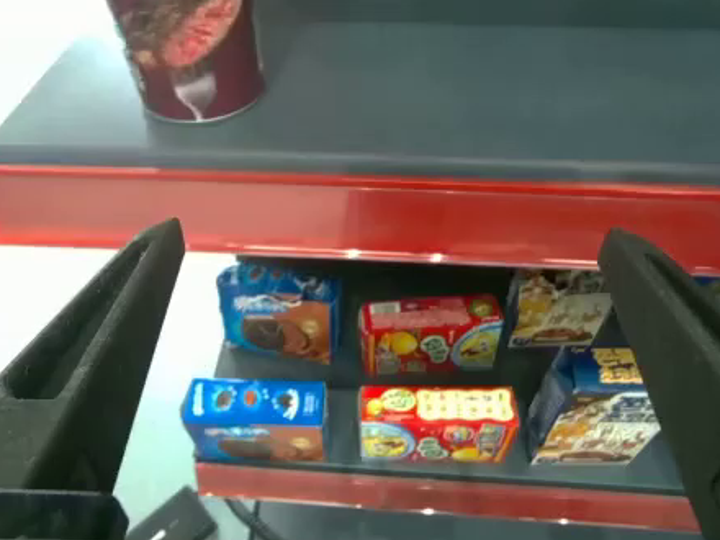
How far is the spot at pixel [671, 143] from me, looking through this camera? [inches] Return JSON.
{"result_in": 9.7}
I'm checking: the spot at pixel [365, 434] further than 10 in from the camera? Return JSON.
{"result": true}
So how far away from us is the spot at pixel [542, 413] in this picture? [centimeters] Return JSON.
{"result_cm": 51.8}
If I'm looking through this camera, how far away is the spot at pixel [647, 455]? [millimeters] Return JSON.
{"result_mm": 551}
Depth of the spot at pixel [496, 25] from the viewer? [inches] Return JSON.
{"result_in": 12.7}
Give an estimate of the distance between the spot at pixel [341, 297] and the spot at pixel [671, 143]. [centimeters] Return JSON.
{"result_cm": 40.3}
